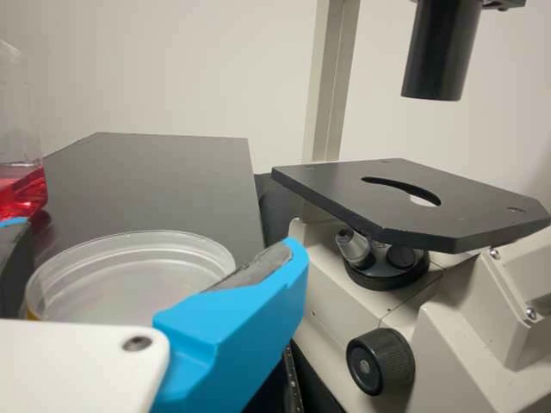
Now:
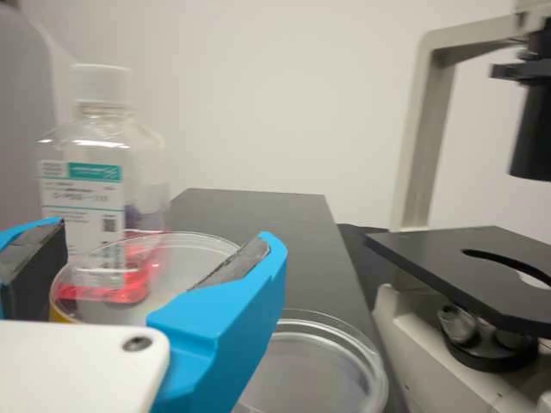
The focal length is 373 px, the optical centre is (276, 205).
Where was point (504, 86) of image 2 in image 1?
hidden
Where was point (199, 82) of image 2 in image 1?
[107, 15]
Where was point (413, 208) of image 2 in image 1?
[323, 143]
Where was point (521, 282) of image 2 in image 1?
[411, 203]
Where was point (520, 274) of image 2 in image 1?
[410, 196]
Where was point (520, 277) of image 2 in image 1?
[410, 198]
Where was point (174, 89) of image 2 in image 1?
[78, 23]
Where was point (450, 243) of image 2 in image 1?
[353, 174]
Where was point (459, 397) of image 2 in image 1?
[355, 316]
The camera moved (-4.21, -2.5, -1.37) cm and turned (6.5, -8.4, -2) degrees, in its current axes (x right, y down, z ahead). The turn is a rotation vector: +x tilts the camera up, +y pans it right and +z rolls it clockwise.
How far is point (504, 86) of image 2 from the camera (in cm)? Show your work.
Same point in image 1: hidden, so can't triangulate
Depth by eye ≈ 98.2 cm
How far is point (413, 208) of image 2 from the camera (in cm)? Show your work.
Same point in image 1: (323, 143)
Lens distortion: small
Without the rotation = (323, 143) rotated by (-6.5, 8.4, 2) degrees = (381, 187)
Shift in x = 381 - 413 = -32 px
Pixels from centre = 381 - 276 = 105 px
Depth = (focal length × move right - pixels from centre × move ahead) / shift = (373 × (-4.21) - 105 × (-1.37)) / (-32) = (-1570.33 - (-143.85)) / (-32) = -1426.48 / (-32) = 44.6 cm
